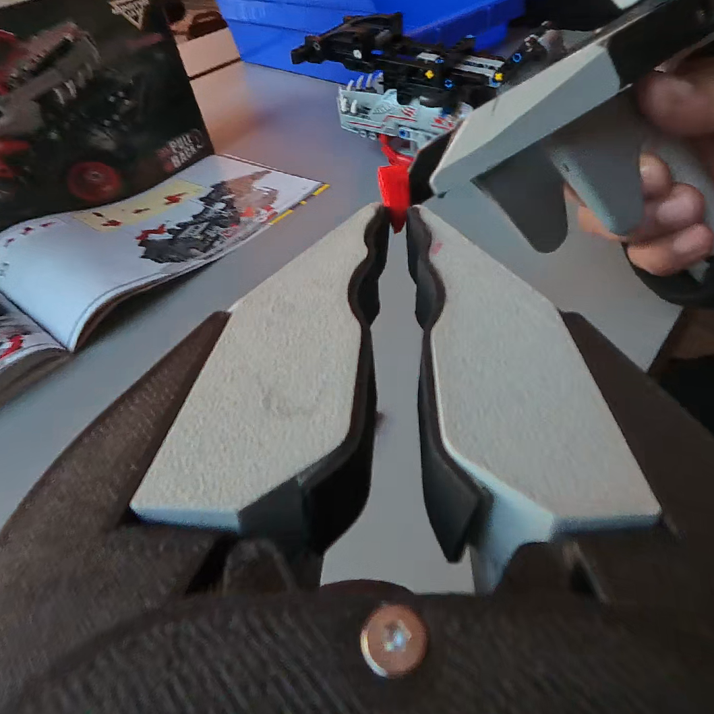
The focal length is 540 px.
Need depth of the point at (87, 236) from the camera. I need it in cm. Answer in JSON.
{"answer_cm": 35.0}
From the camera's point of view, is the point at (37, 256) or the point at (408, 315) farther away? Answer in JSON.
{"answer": "point at (37, 256)"}
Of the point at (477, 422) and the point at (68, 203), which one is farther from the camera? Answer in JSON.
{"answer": "point at (68, 203)"}
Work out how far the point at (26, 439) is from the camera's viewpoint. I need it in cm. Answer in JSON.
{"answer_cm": 26.1}
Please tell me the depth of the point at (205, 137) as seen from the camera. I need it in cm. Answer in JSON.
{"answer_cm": 43.3}
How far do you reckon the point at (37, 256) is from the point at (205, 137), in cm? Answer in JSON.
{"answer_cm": 16.8}
